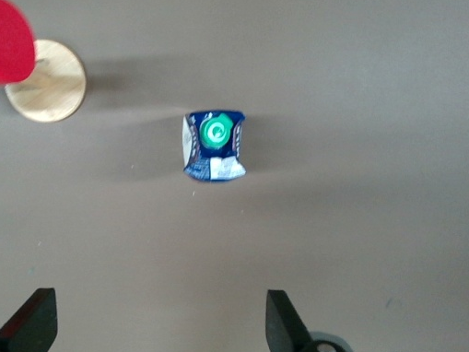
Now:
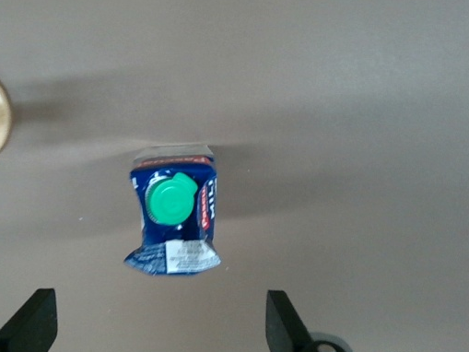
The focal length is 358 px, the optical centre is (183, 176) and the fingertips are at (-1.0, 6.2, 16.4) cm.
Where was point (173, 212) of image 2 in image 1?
[217, 139]
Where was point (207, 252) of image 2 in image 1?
[237, 166]
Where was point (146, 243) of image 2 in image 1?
[198, 158]
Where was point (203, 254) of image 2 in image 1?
[234, 167]
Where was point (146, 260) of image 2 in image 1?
[198, 168]
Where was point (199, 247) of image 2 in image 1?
[232, 162]
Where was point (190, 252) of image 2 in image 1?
[226, 166]
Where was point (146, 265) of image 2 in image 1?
[197, 172]
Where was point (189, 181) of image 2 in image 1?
[228, 120]
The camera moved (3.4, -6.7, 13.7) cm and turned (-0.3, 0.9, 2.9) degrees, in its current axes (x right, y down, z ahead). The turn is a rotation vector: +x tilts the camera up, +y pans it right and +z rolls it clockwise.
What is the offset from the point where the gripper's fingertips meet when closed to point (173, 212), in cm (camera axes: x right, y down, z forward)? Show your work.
In image 1: (217, 139)
Lens distortion: small
Corrected for the turn = (217, 139) rotated by (0.3, -0.9, -2.9) degrees = (209, 136)
Shift in y = 136 - 212 = -76 px
Pixels from centre = 136 - 176 = -40 px
Depth = (focal length × move down - pixels from centre × move ahead) / shift = (358 × (-6.7) - (-40) × 13.7) / (-76) = (-2398.6 - (-548)) / (-76) = -1850.6 / (-76) = 24.3 cm
Right of the camera = (x - centre x) × depth / focal length = (173 - 183) × 24.3 / 358 = -0.7 cm
Down from the camera = (y - centre y) × depth / focal length = (212 - 176) × 24.3 / 358 = 2.4 cm
From the fingertips = (right, down, depth) - fingertips = (-0.7, 2.4, 24.3) - (-1.0, 6.2, 16.4) = (0.3, -3.8, 7.9) cm
If I closed now, would that point be between the fingertips? no
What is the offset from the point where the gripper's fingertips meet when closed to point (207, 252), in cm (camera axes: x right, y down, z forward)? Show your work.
In image 1: (237, 166)
Lens distortion: small
Corrected for the turn = (237, 166) rotated by (0.3, -0.9, -2.9) degrees = (231, 162)
Shift in y = 162 - 252 = -90 px
Pixels from centre = 162 - 176 = -14 px
Depth = (focal length × move down - pixels from centre × move ahead) / shift = (358 × (-6.7) - (-14) × 13.7) / (-90) = (-2398.6 - (-191.8)) / (-90) = -2206.8 / (-90) = 24.5 cm
Right of the camera = (x - centre x) × depth / focal length = (207 - 183) × 24.5 / 358 = 1.6 cm
Down from the camera = (y - centre y) × depth / focal length = (252 - 176) × 24.5 / 358 = 5.2 cm
From the fingertips = (right, down, depth) - fingertips = (1.6, 5.2, 24.5) - (-1.0, 6.2, 16.4) = (2.6, -1.0, 8.1) cm
If I closed now, would that point be between the fingertips? no
